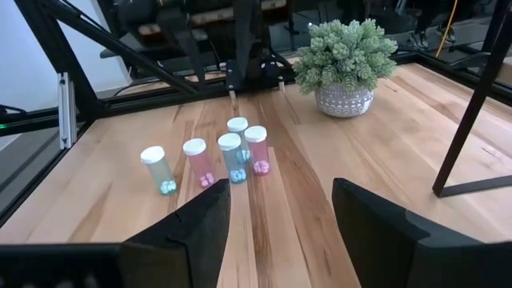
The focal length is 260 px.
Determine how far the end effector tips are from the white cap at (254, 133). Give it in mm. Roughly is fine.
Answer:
roughly 203 mm
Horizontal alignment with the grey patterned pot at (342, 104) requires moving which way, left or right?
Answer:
right
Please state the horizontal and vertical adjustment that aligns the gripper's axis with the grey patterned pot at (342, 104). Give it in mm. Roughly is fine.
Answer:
right 112 mm; down 27 mm
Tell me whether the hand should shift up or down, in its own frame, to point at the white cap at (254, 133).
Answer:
down
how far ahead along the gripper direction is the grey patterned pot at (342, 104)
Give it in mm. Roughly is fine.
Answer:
roughly 297 mm
